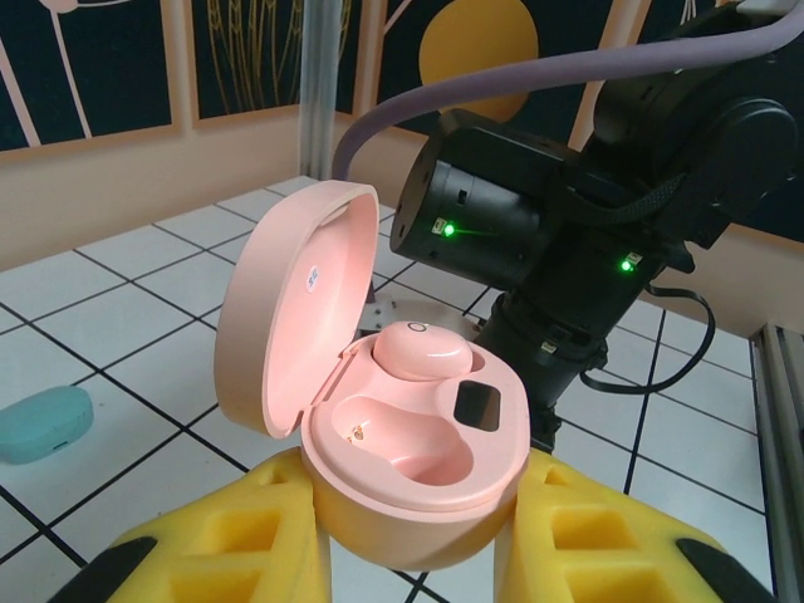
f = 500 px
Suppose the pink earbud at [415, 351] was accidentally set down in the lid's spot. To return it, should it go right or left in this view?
right

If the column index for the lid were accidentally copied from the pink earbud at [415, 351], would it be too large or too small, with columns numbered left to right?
too large

